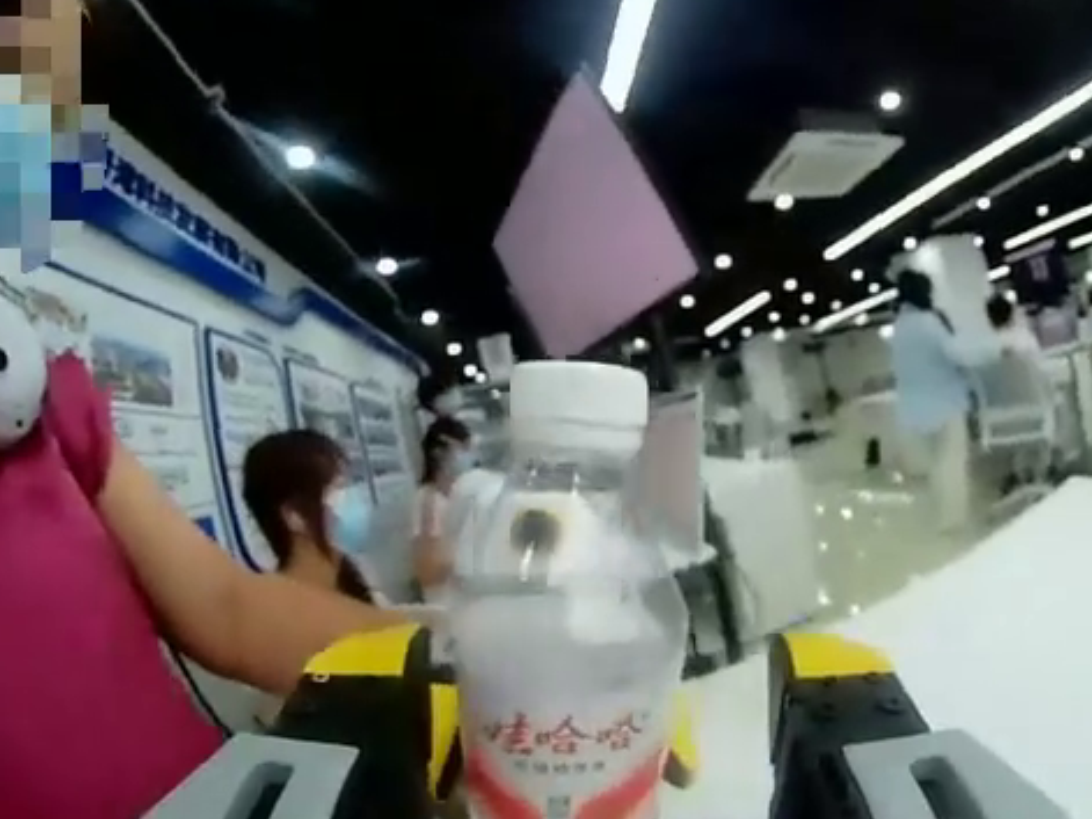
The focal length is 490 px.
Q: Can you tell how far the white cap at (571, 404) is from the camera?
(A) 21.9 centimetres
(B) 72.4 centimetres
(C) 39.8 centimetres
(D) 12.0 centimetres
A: (D)
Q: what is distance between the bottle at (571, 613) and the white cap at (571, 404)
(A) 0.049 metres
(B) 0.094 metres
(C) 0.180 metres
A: (A)
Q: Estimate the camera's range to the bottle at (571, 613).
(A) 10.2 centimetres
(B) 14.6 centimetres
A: (A)
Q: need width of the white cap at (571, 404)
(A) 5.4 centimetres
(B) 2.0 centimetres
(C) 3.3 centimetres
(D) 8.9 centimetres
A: (B)
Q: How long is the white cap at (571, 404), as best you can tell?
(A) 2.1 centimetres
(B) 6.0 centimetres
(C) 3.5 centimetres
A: (C)
